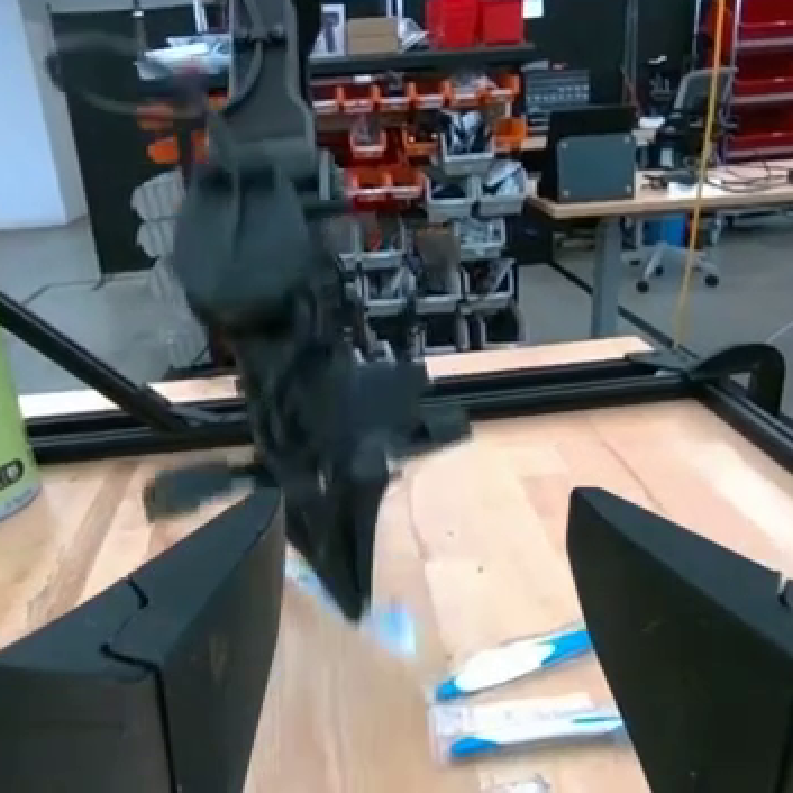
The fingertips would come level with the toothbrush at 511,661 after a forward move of 229 millimeters.
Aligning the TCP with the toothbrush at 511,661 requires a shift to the right.
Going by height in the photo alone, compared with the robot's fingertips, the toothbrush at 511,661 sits lower.
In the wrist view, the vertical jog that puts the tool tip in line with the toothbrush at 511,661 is 228 millimeters down.
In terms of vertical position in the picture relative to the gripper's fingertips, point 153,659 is further down.
